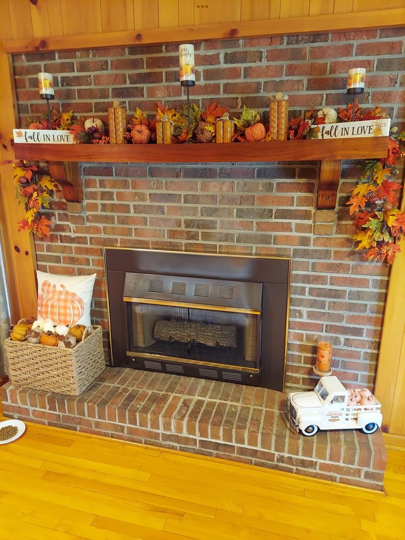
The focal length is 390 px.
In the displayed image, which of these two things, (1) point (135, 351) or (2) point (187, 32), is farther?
(1) point (135, 351)

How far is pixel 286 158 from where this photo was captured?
1.70 metres

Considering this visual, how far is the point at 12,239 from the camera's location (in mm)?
2420

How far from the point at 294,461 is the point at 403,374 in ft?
2.29

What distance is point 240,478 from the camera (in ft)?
6.12

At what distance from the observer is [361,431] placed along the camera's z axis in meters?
1.89

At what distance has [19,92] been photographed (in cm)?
221

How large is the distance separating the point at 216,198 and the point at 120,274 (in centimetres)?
72

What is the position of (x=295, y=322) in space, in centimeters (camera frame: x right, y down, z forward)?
(50, 28, 210)

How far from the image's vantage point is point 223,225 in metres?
2.08

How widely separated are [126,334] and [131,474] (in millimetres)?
765

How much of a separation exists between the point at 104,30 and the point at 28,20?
45 cm

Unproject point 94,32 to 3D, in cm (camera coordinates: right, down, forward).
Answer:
(-55, -121, 200)

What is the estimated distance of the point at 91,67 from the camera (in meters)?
2.07

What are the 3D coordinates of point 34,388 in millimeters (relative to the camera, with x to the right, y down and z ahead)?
(-958, 674, 2244)

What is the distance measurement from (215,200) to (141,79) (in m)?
0.72

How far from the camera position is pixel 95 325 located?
237 centimetres

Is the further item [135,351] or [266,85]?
[135,351]

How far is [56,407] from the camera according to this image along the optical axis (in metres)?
2.17

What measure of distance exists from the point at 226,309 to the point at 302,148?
898 millimetres
